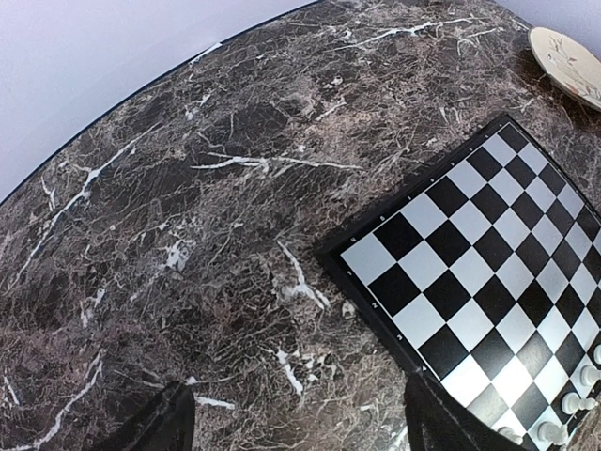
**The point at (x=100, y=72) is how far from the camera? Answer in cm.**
34.3 cm

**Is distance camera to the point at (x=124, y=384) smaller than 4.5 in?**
no

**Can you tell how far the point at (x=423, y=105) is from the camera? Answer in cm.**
33.0 cm

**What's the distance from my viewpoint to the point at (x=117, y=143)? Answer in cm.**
34.5 cm

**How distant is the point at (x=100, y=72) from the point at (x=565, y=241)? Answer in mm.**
576 mm

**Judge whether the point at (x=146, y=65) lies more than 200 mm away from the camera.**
yes

